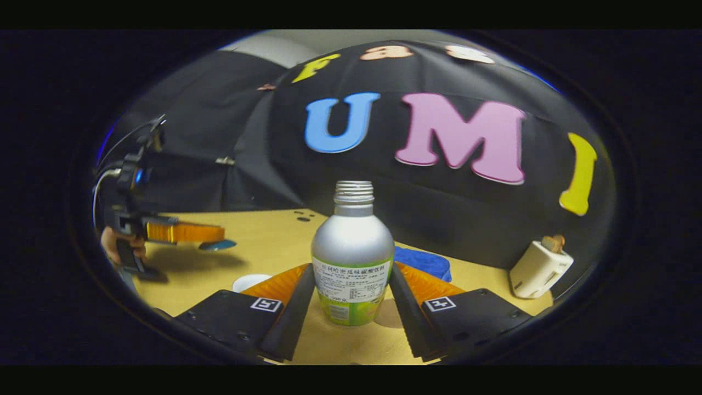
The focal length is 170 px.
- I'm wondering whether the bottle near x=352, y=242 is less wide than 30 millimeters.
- no
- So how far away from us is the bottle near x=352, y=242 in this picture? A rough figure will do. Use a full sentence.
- Seen from the camera, the bottle near x=352, y=242 lies at a depth of 10 centimeters.
